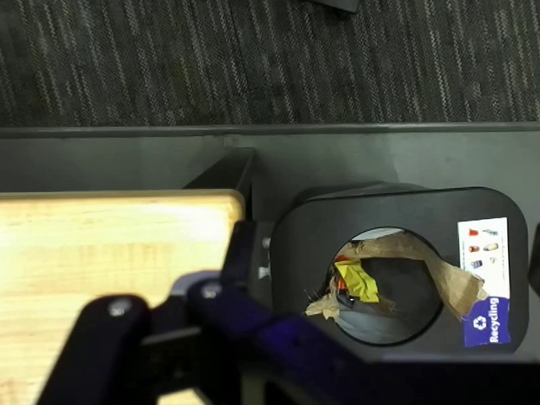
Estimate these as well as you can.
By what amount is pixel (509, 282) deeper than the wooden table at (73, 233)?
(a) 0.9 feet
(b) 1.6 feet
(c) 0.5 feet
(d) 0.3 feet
b

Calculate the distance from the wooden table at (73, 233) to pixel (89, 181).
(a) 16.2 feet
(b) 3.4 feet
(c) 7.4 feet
b

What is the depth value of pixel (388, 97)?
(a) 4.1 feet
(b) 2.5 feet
a

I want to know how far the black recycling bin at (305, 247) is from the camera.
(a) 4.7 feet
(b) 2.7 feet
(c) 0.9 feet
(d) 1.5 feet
b

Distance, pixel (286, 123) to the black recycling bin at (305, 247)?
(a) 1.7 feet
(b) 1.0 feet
a

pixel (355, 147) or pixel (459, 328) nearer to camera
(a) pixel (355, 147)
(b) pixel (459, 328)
b

